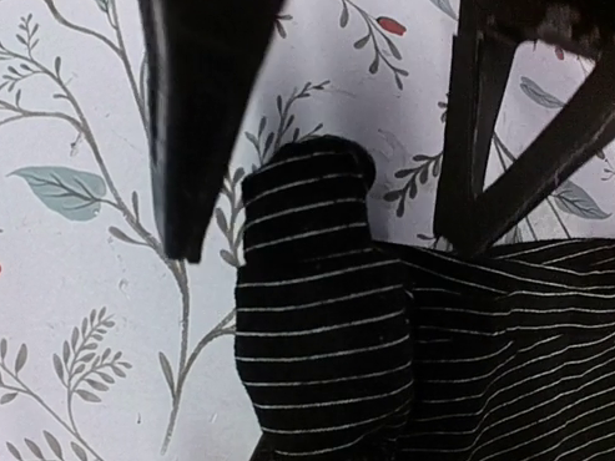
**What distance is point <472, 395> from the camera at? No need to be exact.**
The depth is 10 centimeters.

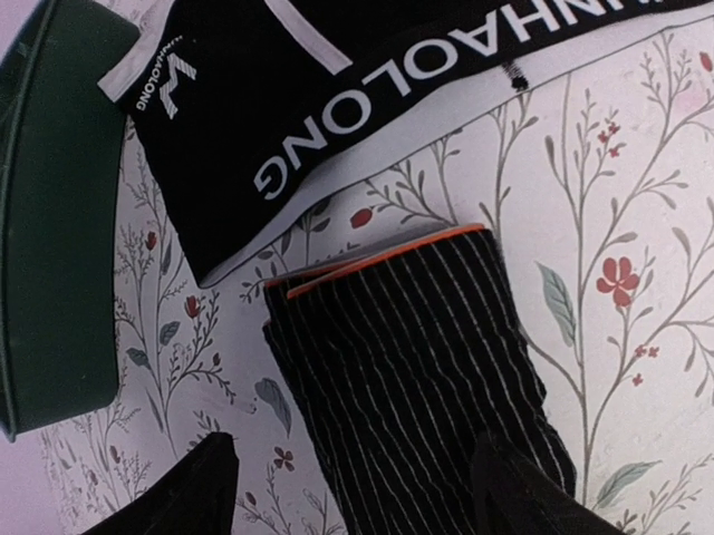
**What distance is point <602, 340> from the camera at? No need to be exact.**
The depth is 10 centimeters.

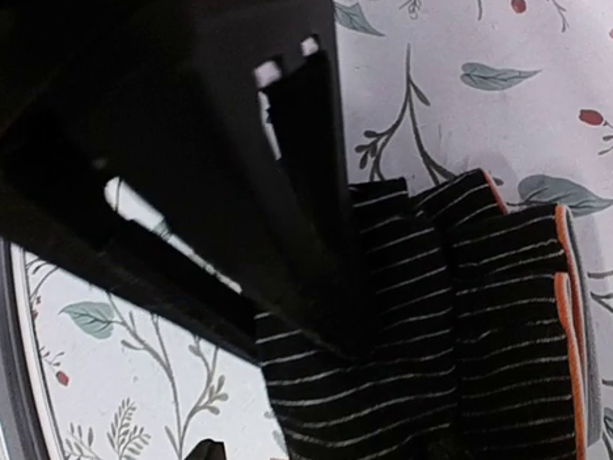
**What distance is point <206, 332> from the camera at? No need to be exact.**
The depth is 9 centimeters.

